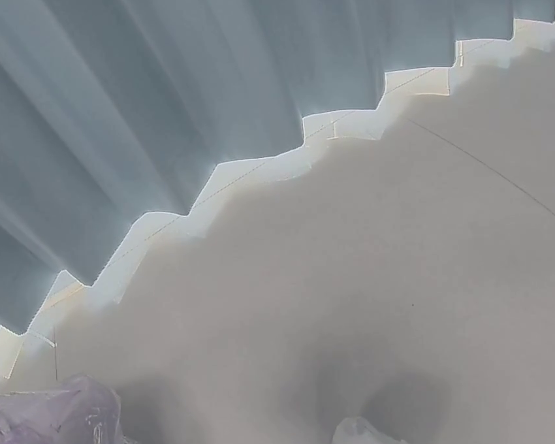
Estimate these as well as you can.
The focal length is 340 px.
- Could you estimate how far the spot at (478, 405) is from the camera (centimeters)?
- Roughly 29.9 cm from the viewpoint.
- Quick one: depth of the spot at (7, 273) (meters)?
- It's about 0.501 m away.
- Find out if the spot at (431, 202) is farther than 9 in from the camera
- Yes
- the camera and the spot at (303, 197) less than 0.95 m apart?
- Yes
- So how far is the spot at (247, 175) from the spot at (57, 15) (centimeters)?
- Just about 42.5 cm.
